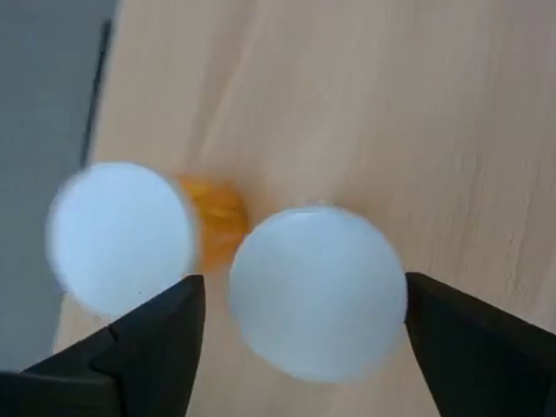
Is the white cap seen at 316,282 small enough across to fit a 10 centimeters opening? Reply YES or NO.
YES

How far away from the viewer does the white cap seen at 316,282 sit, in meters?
It's 0.09 meters away.

